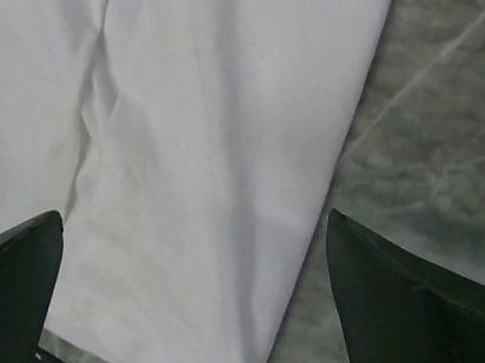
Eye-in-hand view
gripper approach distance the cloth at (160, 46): 11.4 cm
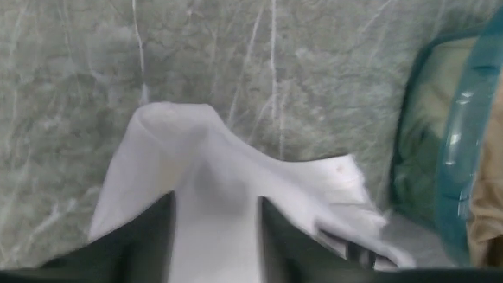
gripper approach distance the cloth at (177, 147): 6.2 cm
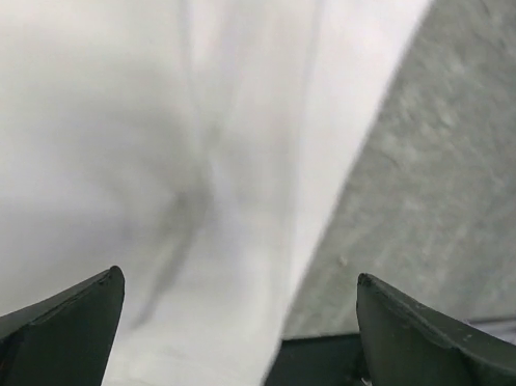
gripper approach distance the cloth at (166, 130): 9.9 cm
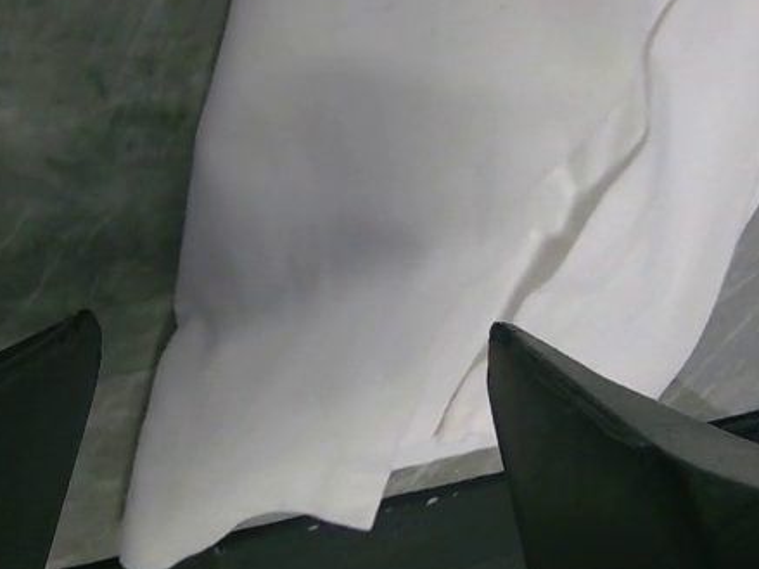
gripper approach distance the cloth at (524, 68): 7.2 cm
